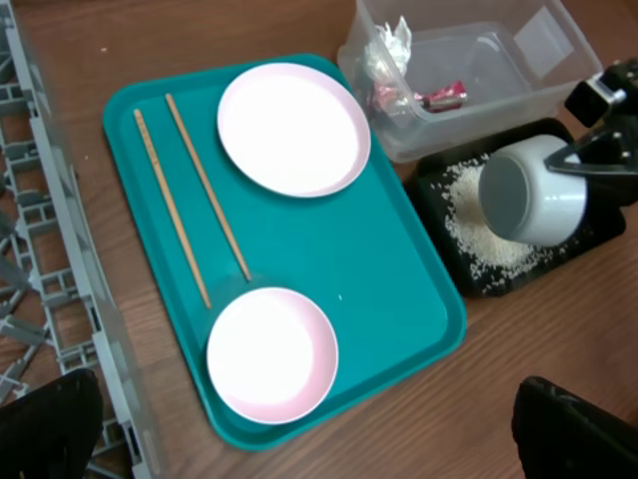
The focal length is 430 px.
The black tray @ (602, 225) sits 57.9 centimetres from the camera.
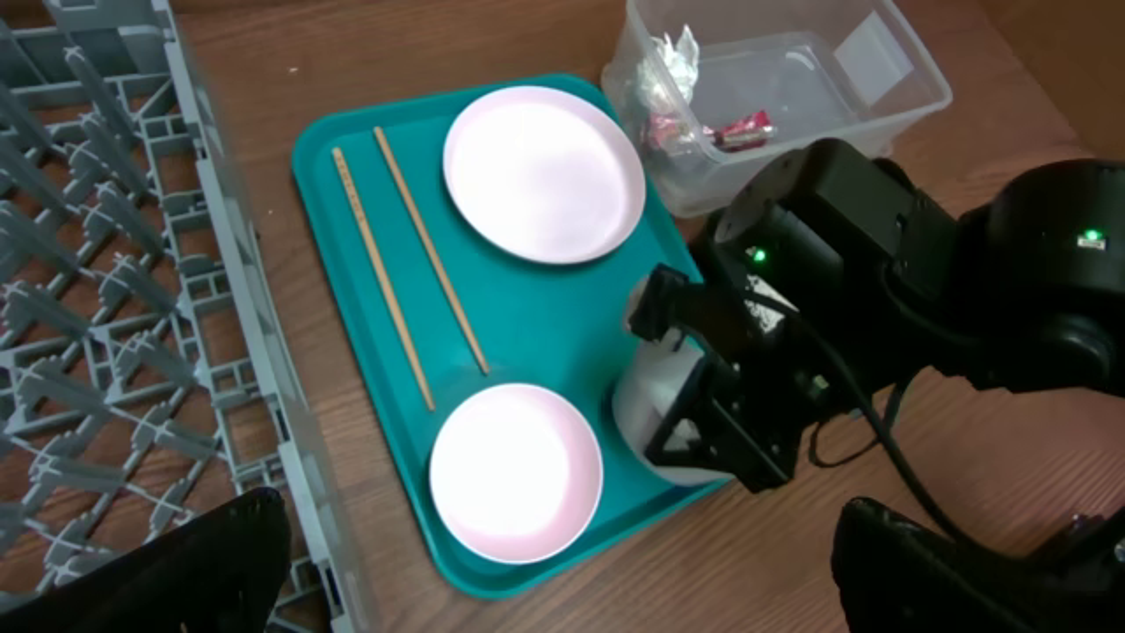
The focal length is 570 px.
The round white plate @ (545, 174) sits 53.0 centimetres from the camera.
